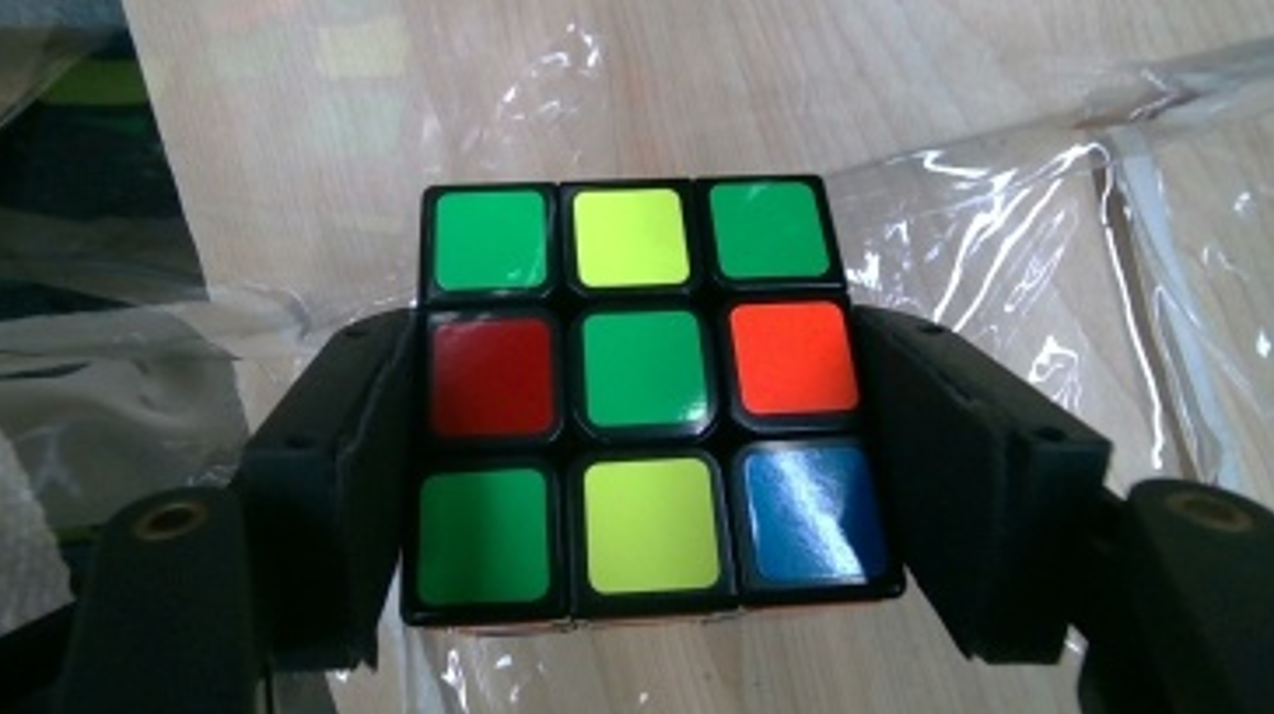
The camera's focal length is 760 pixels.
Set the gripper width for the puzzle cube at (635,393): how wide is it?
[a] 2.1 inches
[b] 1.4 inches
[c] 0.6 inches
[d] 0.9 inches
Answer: a
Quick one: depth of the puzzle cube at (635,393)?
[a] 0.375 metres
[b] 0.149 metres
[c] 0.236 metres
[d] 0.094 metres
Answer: d
